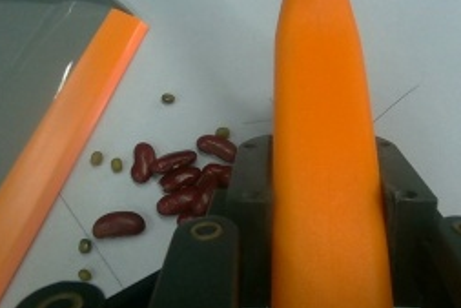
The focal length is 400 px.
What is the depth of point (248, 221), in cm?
7.8
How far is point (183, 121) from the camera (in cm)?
16.1
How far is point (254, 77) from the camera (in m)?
0.172
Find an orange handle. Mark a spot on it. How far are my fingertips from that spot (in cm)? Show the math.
Where the fingertips would meet: at (309, 168), depth ≈ 11.2 cm
Orange handle: at (330, 299), depth ≈ 7.1 cm
Ahead = object depth - fingertip depth = 7.1 - 11.2 = -4.1 cm
Right of the fingertips ≈ 0.1 cm
Down from the fingertips ≈ 2.1 cm
Distance = √(ahead² + right² + down²) = √((-4.1)² + 0.1² + 2.1²) = 4.6 cm
